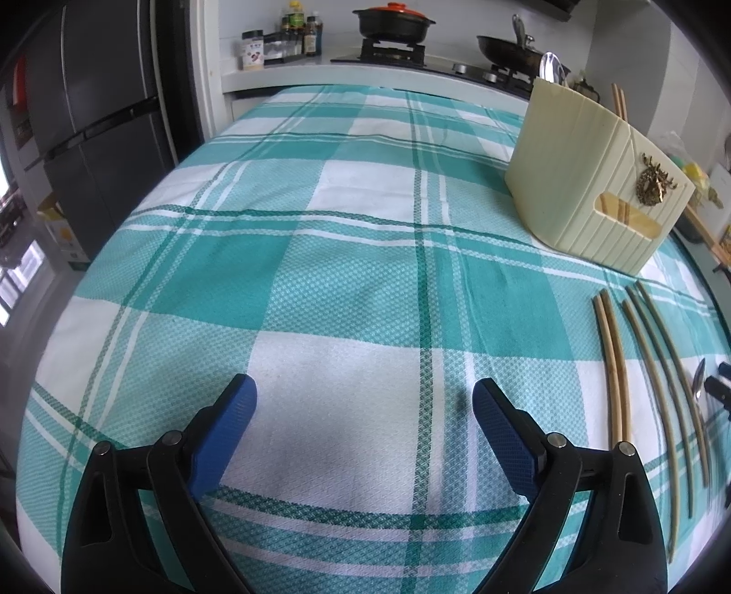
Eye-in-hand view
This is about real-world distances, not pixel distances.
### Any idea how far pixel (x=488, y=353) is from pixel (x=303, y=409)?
It's about 3.6 inches.

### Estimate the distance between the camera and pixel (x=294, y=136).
I'd say 11.1 inches.

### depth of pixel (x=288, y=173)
Around 8.7 inches.

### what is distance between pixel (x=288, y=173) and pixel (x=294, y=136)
About 4.0 inches apart.

